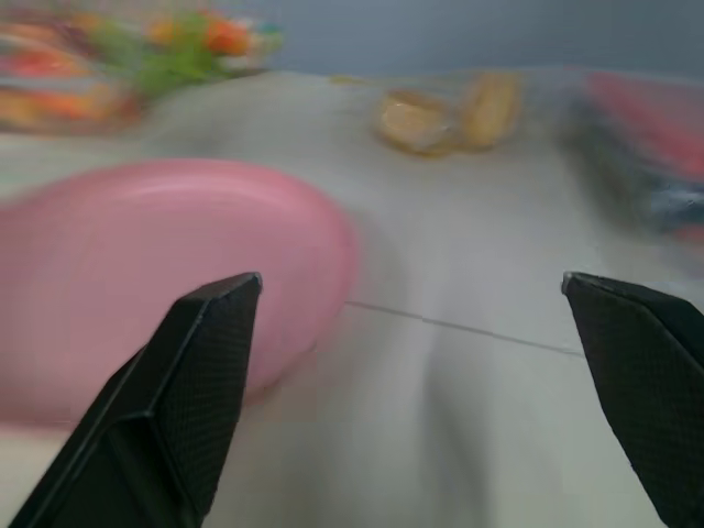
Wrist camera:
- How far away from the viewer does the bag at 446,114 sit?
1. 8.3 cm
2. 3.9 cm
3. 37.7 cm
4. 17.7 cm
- 3.
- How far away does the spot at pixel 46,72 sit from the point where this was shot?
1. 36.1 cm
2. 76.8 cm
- 1.
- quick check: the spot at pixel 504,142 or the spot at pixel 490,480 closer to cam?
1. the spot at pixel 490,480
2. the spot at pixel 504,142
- 1.
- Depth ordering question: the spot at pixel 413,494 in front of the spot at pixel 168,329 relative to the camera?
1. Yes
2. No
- 2.
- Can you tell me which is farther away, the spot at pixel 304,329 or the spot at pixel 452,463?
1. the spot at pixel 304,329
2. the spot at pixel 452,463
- 1.
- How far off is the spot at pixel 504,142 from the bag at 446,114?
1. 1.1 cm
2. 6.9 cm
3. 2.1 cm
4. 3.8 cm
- 2.
